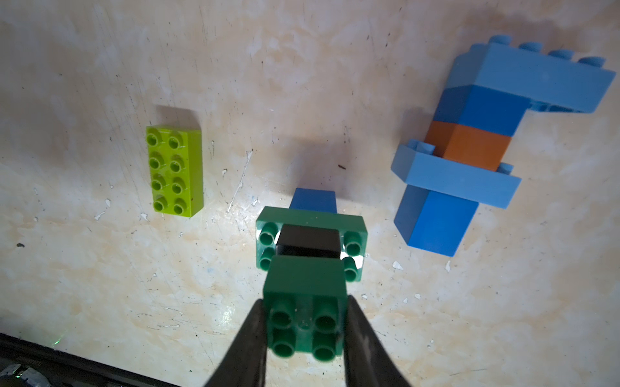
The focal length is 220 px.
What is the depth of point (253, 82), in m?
0.16
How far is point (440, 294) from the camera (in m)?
0.19
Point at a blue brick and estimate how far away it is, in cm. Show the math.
Pixel: (433, 218)
Edge pixels: (426, 250), (441, 193)
Apparent span = √((441 − 426)² + (250 − 193)²) = 59 px
True span ≈ 3.8 cm
Distance from the camera = focal length × true span ÷ apparent span = 220 × 3.8 ÷ 59 = 14.2 cm
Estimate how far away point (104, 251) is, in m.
0.22
